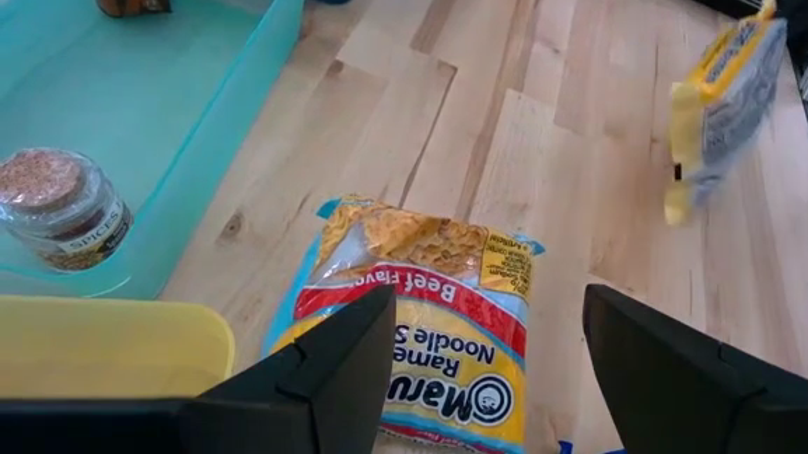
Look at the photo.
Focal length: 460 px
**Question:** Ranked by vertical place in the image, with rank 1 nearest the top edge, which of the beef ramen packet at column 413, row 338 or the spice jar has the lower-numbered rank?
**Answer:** the spice jar

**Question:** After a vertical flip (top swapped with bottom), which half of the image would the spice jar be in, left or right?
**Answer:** left

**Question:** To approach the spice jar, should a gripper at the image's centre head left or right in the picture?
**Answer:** left

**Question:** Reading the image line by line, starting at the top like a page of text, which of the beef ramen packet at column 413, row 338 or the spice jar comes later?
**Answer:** the beef ramen packet

